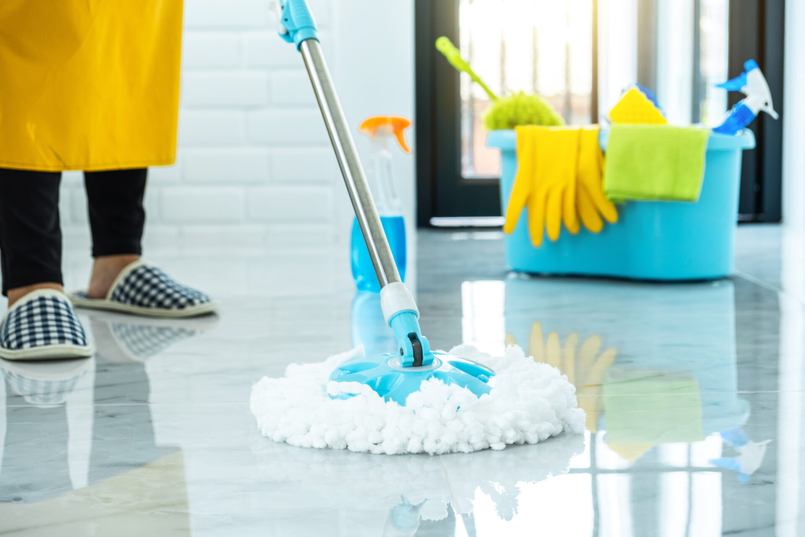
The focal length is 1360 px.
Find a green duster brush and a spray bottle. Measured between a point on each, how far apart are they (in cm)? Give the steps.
Green duster brush: at (505, 105), depth ≈ 227.8 cm
Spray bottle: at (381, 199), depth ≈ 209.9 cm
Gap in the image plane ≈ 26.7 cm
Depth gap = 227.8 - 209.9 = 17.9 cm
Distance = √(gap in the image plane² + depth gap²) = √(26.7² + 17.9²) = 32.1 cm
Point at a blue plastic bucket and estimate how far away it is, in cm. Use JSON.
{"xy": [641, 225], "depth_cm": 215.1}
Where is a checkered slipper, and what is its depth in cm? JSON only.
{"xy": [149, 295], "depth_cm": 193.1}
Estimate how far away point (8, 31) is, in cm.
166.5
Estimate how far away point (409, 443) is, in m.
1.303
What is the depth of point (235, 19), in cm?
280.3
